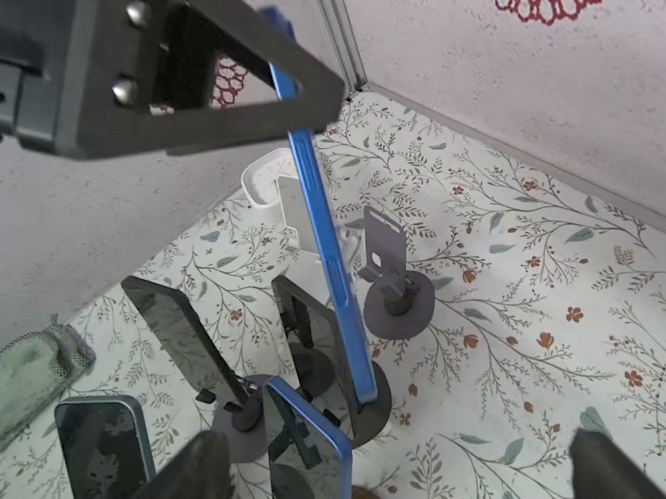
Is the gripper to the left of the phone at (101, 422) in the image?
nope

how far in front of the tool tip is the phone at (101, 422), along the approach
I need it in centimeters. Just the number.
15.3

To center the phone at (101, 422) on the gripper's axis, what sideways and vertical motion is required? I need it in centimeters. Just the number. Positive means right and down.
-21.2, 18.0

